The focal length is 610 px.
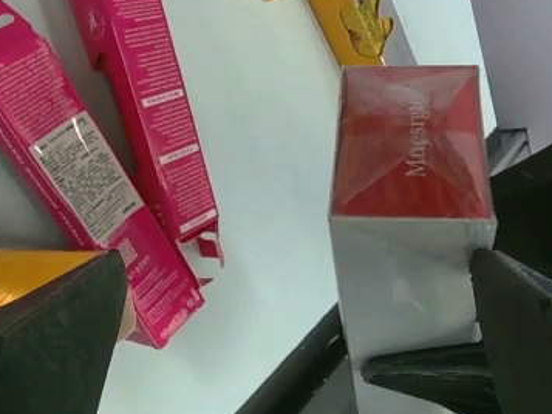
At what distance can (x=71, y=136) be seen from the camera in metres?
0.278

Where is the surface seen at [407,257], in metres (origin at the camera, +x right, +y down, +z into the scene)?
(0.034, 0.013, 0.155)

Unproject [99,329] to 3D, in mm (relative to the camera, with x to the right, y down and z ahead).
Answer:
(-39, 27, 135)

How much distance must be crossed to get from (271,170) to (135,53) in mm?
151

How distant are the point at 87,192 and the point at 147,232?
0.129 ft

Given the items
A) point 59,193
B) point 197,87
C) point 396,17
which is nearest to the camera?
point 59,193

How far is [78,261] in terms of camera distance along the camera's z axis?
260mm

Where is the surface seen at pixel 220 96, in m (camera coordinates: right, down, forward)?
(-0.035, -0.071, 0.389)

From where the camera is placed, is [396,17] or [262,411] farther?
[396,17]

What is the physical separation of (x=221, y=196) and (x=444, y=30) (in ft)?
1.234

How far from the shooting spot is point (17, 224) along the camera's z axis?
29.1 centimetres

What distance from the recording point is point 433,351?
0.196 metres

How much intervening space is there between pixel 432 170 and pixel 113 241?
0.609 ft

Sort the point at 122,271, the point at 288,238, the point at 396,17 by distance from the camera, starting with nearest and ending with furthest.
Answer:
the point at 122,271 → the point at 288,238 → the point at 396,17

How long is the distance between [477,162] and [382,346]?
79mm

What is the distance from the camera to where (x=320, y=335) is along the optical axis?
0.473 meters

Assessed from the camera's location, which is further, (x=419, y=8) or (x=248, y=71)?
(x=419, y=8)

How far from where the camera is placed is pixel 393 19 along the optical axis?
476 mm

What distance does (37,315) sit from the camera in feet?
0.343

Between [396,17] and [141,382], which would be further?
[396,17]

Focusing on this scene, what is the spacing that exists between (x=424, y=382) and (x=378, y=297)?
50 millimetres

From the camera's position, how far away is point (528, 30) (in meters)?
0.738

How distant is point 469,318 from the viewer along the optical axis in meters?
0.180
